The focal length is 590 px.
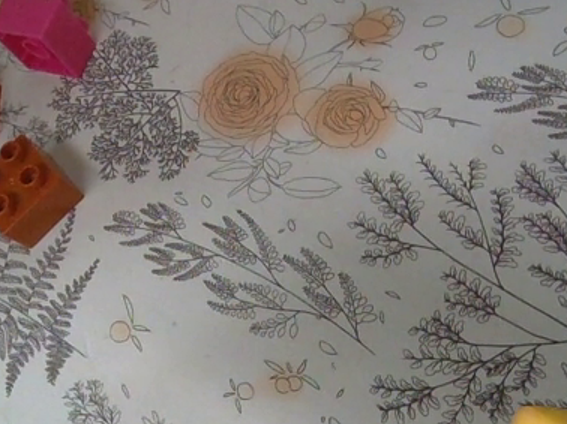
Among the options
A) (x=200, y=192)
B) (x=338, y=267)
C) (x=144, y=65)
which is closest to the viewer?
(x=338, y=267)

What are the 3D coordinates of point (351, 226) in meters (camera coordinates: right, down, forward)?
(0.023, 0.005, 0.206)

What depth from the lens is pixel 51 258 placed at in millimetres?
227

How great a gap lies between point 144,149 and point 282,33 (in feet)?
0.240

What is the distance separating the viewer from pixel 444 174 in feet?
0.676

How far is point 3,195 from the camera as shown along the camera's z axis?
21.3 cm

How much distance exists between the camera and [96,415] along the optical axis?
0.657ft

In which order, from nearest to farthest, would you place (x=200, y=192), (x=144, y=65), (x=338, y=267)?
(x=338, y=267) < (x=200, y=192) < (x=144, y=65)

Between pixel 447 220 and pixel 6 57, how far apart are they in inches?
8.49

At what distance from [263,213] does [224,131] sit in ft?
0.129

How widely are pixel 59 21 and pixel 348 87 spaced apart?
122 millimetres

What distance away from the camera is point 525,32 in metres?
0.218

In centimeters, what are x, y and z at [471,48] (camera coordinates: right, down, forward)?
(6.7, -5.9, 22.0)

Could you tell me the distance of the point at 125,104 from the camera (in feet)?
0.806

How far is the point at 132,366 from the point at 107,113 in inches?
4.29

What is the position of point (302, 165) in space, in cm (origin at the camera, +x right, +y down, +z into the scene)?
(0.6, -1.7, 21.8)

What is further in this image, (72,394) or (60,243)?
(60,243)

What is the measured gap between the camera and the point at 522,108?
0.683 feet

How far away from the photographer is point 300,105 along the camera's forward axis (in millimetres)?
227

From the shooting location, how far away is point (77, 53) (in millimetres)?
251

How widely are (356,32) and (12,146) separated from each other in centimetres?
14.3

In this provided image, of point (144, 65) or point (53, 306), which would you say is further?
point (144, 65)

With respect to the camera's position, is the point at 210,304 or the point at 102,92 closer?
the point at 210,304
